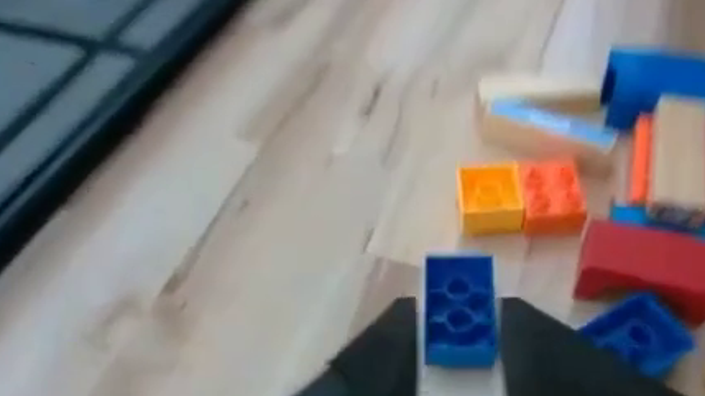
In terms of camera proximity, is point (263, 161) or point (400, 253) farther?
point (263, 161)

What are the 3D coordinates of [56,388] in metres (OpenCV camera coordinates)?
(-0.140, 0.091, 0.262)

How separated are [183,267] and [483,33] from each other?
267 mm

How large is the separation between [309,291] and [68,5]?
2422 mm

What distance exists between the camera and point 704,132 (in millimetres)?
258

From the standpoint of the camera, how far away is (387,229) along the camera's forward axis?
0.29 meters

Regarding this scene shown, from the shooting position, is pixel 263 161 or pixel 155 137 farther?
pixel 155 137

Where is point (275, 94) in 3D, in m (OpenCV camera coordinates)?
(-0.052, -0.071, 0.382)

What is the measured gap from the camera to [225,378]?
0.828 feet

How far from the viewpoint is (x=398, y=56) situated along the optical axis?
1.285 ft

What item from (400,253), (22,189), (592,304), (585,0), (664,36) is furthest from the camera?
(585,0)

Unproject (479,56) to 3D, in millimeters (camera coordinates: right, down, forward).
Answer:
(91, -101, 380)

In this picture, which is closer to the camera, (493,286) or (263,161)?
(493,286)

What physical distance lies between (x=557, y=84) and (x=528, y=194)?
97 millimetres

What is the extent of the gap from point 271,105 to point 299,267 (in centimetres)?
13.5

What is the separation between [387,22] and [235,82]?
125 mm

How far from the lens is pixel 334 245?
0.29 meters

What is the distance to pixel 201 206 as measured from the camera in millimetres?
325

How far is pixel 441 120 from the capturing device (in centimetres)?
34.3

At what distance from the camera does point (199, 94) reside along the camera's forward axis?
1.288 ft

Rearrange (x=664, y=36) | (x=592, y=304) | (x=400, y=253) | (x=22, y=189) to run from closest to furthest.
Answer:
(x=592, y=304) < (x=400, y=253) < (x=22, y=189) < (x=664, y=36)

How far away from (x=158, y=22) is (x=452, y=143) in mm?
2041

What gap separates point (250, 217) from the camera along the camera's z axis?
0.31 meters
